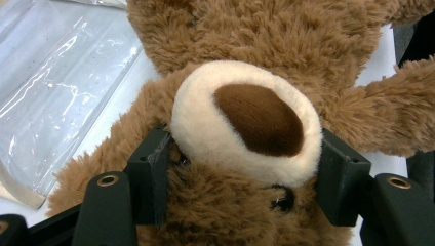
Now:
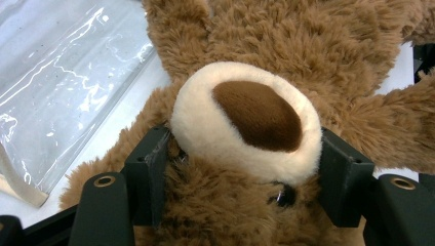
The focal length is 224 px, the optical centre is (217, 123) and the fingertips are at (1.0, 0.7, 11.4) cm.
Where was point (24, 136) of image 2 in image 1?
[21, 146]
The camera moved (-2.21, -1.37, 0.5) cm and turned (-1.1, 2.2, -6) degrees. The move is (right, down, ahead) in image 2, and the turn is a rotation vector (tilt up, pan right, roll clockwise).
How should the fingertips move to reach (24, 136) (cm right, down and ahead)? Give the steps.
In image 1: (21, 146)
Lens distortion: small
Corrected for the turn = (21, 146) rotated by (1.1, -2.2, 6) degrees = (4, 121)
Shift in x = 4 - 24 = -20 px
Pixels from centre = 4 - 217 = -213 px
Depth = (focal length × move right - pixels from centre × move ahead) / shift = (224 × (-2.21) - (-213) × 0.5) / (-20) = (-495.04 - (-106.5)) / (-20) = -388.54 / (-20) = 19.4 cm
Right of the camera ≈ -17.0 cm
Down from the camera ≈ 1.2 cm
From the fingertips = (right, down, depth) - fingertips = (-17.0, 1.2, 19.4) - (1.0, 0.7, 11.4) = (-18.0, 0.5, 8.0) cm
Between the fingers? no
